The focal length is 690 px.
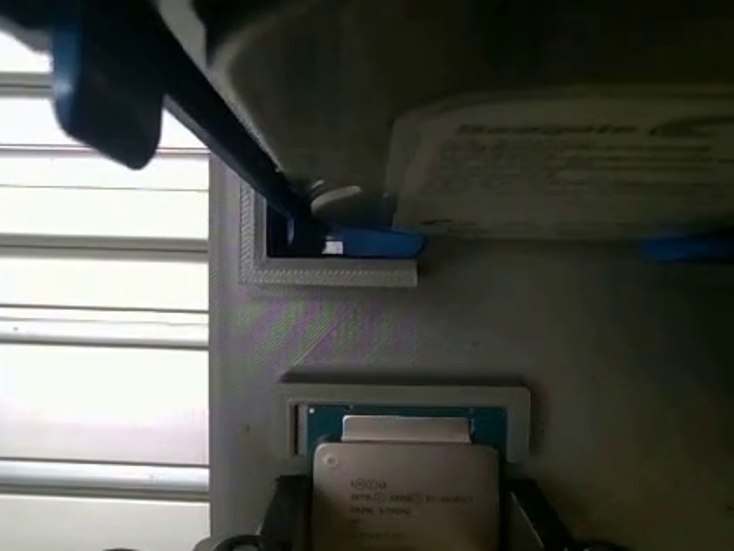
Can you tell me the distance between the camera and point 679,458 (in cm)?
16.5

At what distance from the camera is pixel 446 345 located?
164 mm

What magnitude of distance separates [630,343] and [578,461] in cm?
3.1

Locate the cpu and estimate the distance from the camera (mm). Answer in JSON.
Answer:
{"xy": [406, 524], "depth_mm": 143}

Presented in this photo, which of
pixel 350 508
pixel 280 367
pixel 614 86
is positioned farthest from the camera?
pixel 280 367

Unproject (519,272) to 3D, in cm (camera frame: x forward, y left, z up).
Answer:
(16.4, -3.6, 0.1)

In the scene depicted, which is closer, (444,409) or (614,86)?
(614,86)

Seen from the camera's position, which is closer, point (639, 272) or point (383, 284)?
point (383, 284)

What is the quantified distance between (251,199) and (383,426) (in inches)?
2.38

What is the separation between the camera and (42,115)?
167mm

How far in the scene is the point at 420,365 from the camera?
0.164 metres

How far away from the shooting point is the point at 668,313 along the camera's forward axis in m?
0.164

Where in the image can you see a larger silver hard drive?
(647, 160)

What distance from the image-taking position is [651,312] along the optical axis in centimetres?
16.4

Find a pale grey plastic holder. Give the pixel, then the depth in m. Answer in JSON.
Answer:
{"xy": [519, 421], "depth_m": 0.154}

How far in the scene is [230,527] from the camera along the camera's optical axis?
6.52 inches

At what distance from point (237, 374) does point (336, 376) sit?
2.4 centimetres

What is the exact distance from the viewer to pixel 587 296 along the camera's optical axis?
0.164 m

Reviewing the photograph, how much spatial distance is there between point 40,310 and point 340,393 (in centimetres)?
8.0

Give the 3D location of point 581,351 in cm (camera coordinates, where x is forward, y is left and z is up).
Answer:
(16.4, -5.1, -1.8)
